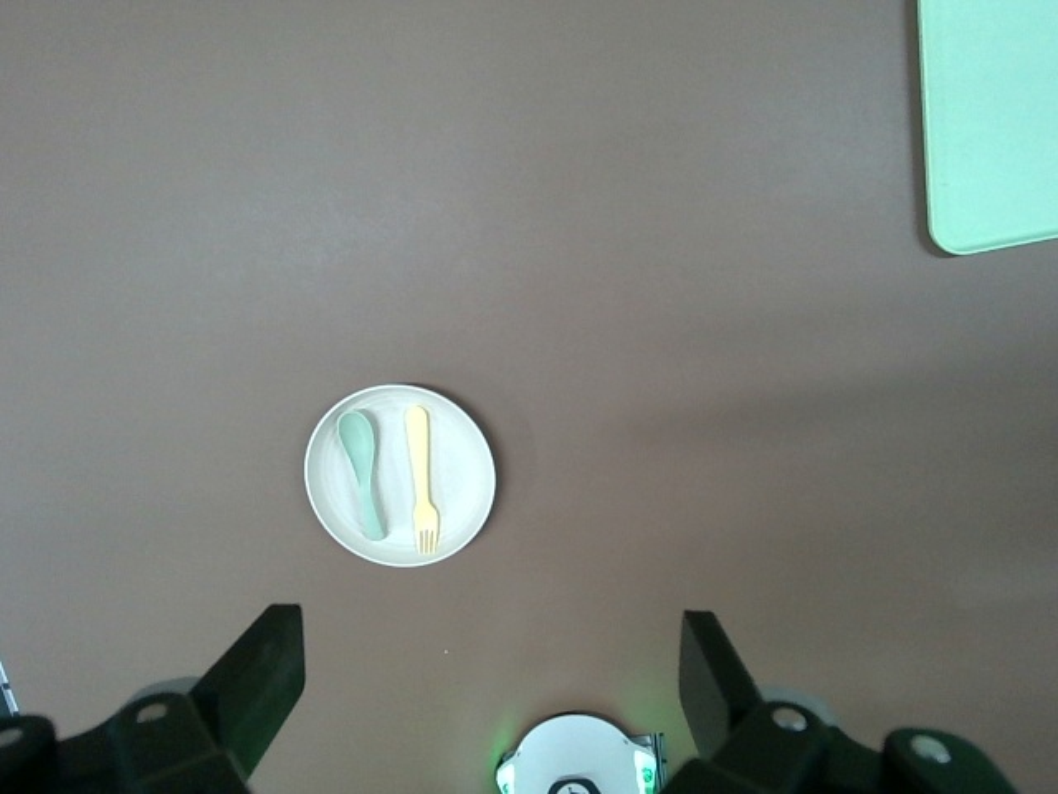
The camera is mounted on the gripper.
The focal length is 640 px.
Before I do anything, I need to know how wide the plate is. (Unit: millimeters) 200 mm.
I want to know how far the plate is from the camera. (Unit: millimeters) 684 mm.
